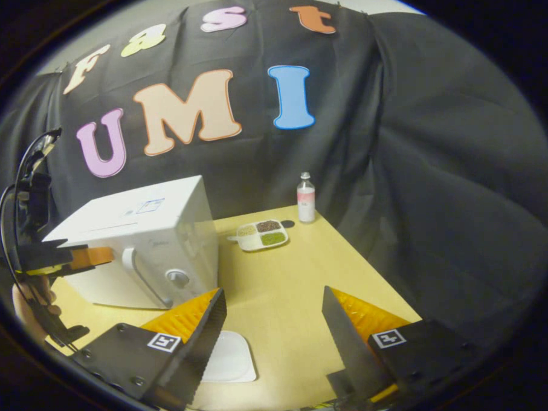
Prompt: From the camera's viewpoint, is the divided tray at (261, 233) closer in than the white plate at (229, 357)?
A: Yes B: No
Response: B

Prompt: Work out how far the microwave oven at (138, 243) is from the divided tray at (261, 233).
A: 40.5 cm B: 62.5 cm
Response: A

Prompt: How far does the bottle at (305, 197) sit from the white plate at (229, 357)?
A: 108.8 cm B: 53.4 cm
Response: B

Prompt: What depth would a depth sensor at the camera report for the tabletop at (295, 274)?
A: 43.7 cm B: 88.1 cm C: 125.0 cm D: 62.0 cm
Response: A

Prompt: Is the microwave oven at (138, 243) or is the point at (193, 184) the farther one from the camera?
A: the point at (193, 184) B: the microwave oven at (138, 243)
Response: A

